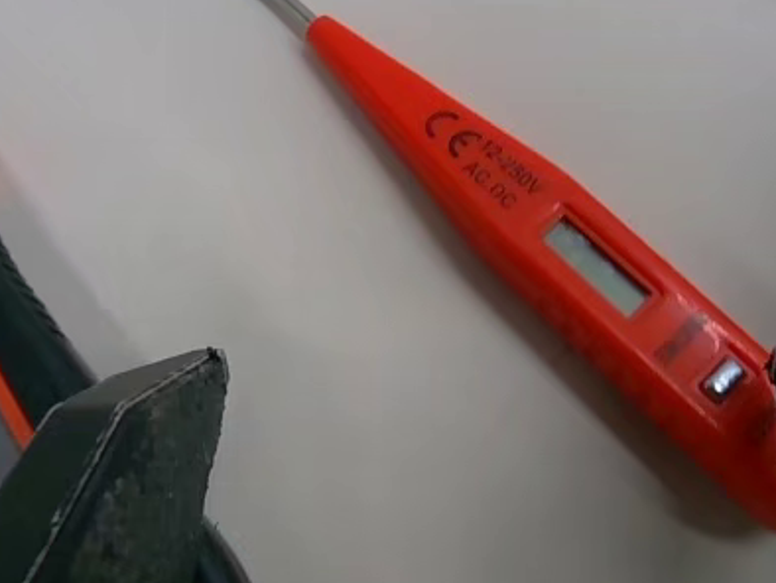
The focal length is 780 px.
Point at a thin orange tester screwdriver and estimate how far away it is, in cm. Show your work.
Location: (625, 310)
Edge pixels: (499, 272), (579, 188)
Span in pixels = sqrt((579 - 499)^2 + (272 - 188)^2) = 116 px
Real span: about 1.8 cm
Depth = focal length * real span / span in pixels = 780 * 1.8 / 116 = 12.1 cm
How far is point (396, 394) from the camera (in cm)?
11.3
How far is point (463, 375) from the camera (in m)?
0.11
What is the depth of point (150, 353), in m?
0.11
